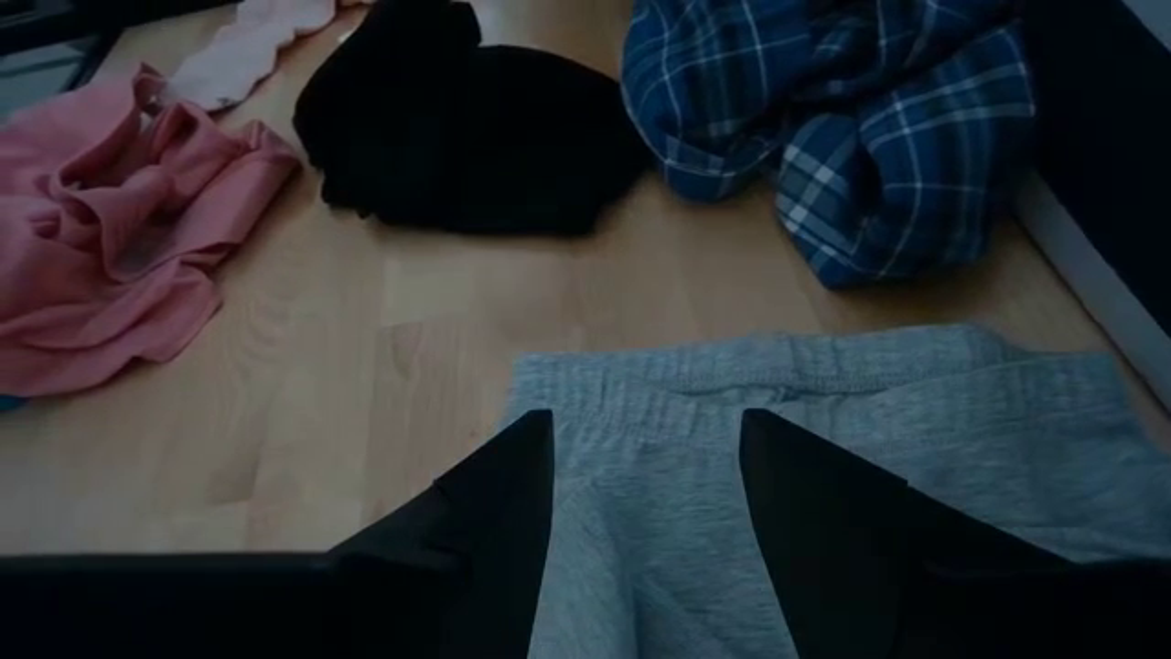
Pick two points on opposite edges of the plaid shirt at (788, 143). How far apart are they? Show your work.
Physical size: about 13.5 cm
Edges: (648, 143), (1027, 143)
Apparent size = 1027 - 648 = 379 px
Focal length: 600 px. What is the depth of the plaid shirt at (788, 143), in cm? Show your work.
Depth = focal length * physical size / apparent size = 600 * 13.5 / 379 = 21.4 cm
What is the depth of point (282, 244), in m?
0.291
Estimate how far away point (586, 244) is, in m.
0.262
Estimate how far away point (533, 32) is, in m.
0.368
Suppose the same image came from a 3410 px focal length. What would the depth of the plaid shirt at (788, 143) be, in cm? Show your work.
Depth = focal length * physical size / apparent size = 3410 * 13.5 / 379 = 121.5 cm
